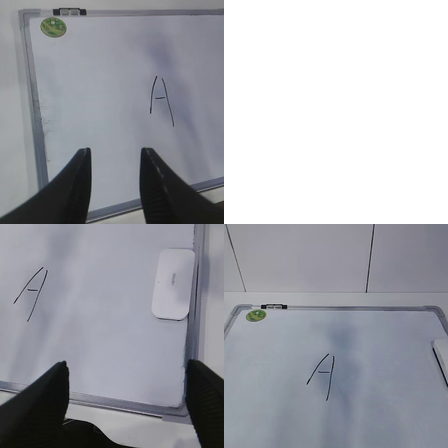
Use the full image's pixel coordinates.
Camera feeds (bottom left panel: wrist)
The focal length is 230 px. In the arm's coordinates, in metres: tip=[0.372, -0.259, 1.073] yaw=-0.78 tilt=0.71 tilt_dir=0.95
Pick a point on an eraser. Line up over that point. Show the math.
Eraser: at (173, 284)
Spot straight below the gripper: (144, 386)
Offset right in the picture ~ 0.055 m
Offset up in the picture ~ 0.165 m
Picture right, in the arm's axes = (cos(yaw), sin(yaw)) = (cos(-0.78), sin(-0.78)) = (0.711, -0.703)
Picture up, in the arm's axes = (-sin(yaw), cos(yaw)) = (0.703, 0.711)
Move = offset right * picture right + offset up * picture up = 0.055 * (0.711, -0.703) + 0.165 * (0.703, 0.711) = (0.155, 0.079) m
Target = tip + move = (0.372, -0.259) + (0.155, 0.079) = (0.527, -0.180) m
Distance to move = sqrt(0.155**2 + 0.079**2) = 0.174 m
Lined up before moving (within 0.02 m)? 0.174 >= 0.02, so no
